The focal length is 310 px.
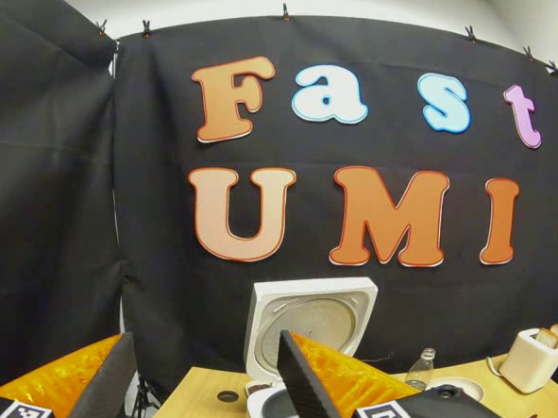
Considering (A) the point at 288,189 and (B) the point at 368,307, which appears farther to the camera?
(A) the point at 288,189

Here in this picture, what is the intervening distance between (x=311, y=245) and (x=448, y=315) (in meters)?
0.551

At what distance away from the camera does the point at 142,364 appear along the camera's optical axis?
35.90 inches

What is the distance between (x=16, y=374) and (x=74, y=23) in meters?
1.196

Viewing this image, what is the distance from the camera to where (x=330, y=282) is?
1.683ft

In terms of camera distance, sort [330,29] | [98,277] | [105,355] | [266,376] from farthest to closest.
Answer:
[330,29] > [98,277] > [266,376] > [105,355]

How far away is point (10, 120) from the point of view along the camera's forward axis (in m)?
0.474

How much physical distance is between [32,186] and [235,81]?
0.734 meters

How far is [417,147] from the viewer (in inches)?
34.06

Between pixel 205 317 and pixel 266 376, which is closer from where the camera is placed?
pixel 266 376

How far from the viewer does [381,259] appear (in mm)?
851

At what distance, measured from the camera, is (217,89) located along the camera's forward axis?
0.925 meters

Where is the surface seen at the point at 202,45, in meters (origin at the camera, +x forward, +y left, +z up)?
(0.941, 0.243, 0.689)

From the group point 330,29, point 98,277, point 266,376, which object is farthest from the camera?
point 330,29

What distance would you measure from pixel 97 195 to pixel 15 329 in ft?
1.785

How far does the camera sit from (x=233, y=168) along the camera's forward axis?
908 mm

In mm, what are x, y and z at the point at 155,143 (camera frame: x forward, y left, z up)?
(943, 412, 257)

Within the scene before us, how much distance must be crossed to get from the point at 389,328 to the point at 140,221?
35.77 inches

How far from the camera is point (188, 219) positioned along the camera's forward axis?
94.0 centimetres

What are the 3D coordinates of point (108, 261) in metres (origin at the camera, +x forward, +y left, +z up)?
(0.865, 0.556, -0.202)

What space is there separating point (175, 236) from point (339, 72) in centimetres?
83.5

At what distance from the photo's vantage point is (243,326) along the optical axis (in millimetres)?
898
